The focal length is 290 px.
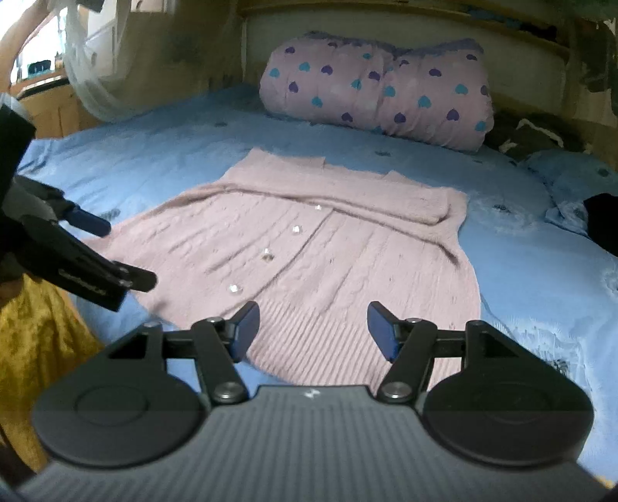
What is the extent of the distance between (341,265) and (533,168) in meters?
0.937

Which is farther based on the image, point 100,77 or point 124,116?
point 124,116

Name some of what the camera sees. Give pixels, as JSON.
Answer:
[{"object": "yellow-brown floor", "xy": [35, 336]}, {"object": "blue pillow", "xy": [572, 174]}]

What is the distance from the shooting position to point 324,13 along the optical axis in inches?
48.34

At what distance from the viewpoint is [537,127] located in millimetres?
907

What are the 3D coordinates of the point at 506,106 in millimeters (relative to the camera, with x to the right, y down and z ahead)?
(988, -692, 1110)

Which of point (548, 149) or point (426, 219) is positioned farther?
point (548, 149)

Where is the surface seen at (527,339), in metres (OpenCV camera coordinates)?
(0.217, 0.101, 0.220)

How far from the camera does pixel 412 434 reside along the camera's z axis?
0.137 ft

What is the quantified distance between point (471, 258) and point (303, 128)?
782mm

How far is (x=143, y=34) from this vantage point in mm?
851

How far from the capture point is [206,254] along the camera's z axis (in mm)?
303

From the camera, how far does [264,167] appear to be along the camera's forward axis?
1.659 feet

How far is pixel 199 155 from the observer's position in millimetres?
651

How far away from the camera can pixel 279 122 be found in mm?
1026

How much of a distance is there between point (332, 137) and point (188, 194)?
1.890 ft

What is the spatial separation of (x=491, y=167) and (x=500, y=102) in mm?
702
